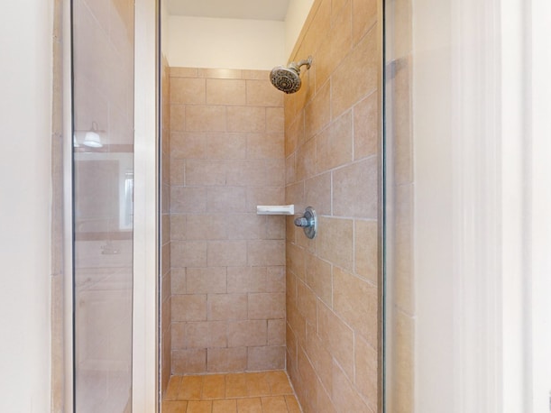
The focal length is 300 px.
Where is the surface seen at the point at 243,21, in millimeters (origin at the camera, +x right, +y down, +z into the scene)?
(-233, -1320, 2164)

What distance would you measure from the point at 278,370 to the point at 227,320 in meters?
0.50

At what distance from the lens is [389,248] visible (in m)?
0.72

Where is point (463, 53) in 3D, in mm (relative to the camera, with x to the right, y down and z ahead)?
(300, -244, 490)

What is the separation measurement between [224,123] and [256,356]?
5.46ft

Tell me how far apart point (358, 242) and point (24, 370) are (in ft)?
2.75

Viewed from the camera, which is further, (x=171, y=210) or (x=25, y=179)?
(x=171, y=210)

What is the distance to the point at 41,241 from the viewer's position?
0.42 m

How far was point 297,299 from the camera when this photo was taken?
186 cm

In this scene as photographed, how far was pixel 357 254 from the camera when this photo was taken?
0.99 metres

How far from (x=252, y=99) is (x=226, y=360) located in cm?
185

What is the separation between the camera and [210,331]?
2.12 meters

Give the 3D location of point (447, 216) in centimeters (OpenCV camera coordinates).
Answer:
(29, 2, 52)

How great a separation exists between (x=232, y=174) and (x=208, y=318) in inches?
40.4

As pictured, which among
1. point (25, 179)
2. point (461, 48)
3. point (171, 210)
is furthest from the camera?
point (171, 210)

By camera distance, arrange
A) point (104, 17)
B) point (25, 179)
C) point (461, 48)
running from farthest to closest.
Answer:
point (104, 17) > point (461, 48) > point (25, 179)

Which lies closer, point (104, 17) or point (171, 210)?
point (104, 17)

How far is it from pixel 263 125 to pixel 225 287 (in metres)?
1.18

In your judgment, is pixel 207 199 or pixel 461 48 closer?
pixel 461 48

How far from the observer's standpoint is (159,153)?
1014mm

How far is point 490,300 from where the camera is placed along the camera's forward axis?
1.47ft

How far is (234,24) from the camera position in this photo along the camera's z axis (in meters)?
2.16

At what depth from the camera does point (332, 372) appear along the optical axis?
1218mm
